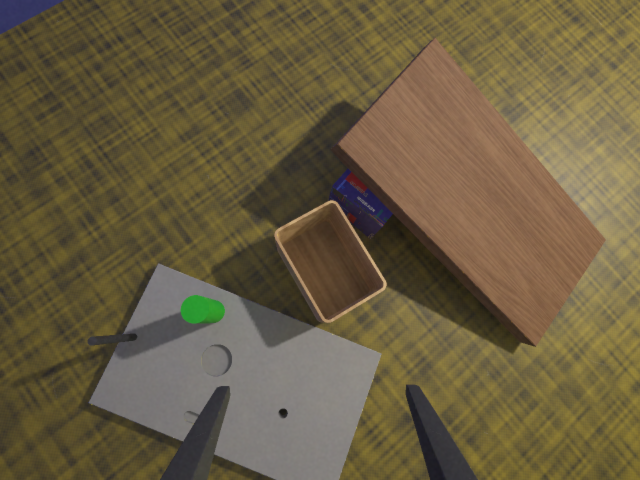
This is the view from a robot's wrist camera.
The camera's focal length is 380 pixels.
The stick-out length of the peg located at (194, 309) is 5.3 centimetres.
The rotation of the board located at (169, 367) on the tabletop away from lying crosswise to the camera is 22°.
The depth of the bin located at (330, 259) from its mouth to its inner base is 4.8 centimetres.
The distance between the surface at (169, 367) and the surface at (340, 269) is 14.0 centimetres.
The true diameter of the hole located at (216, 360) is 2.2 centimetres.
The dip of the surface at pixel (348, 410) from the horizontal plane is 0°.
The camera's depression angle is 77°.
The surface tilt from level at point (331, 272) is 0°.
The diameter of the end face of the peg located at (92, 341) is 0.5 centimetres.
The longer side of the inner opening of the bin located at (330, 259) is 6.6 centimetres.
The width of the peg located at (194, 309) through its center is 1.6 centimetres.
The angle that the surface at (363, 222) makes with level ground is 90°.
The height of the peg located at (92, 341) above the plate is 5.7 centimetres.
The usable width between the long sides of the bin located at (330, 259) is 4.5 centimetres.
